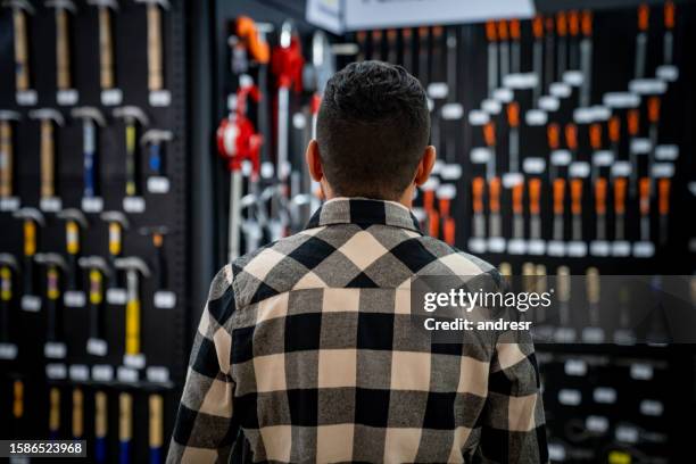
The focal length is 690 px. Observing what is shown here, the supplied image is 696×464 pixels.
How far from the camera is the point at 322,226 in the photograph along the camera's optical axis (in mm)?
1278

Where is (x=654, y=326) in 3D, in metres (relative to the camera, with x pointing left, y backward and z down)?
(-1.85, -4.14, 0.57)

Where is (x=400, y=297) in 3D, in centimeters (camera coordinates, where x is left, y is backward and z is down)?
(-9, -123, 12)

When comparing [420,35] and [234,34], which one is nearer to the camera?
[234,34]

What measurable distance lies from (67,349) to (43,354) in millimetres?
147

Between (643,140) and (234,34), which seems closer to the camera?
(234,34)

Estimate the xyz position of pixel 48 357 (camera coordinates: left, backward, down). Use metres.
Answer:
(1.53, -3.51, 0.64)

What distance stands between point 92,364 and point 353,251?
8.60 feet

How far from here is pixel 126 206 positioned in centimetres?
336

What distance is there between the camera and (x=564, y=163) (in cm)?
430

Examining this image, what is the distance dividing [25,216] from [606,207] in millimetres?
3320

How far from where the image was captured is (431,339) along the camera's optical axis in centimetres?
123

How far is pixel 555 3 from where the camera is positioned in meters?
4.27

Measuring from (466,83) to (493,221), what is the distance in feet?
3.00

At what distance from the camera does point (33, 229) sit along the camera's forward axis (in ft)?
11.6

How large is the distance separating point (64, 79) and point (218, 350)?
2.68 metres

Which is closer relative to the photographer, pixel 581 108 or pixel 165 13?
pixel 165 13

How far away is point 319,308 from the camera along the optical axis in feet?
4.01

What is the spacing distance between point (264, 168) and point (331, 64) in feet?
3.78

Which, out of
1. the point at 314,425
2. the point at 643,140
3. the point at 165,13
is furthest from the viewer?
the point at 643,140

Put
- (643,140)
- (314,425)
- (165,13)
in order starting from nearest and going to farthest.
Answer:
(314,425)
(165,13)
(643,140)

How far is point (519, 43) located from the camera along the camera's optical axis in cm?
439

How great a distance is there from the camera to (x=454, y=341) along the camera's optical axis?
1.23 meters
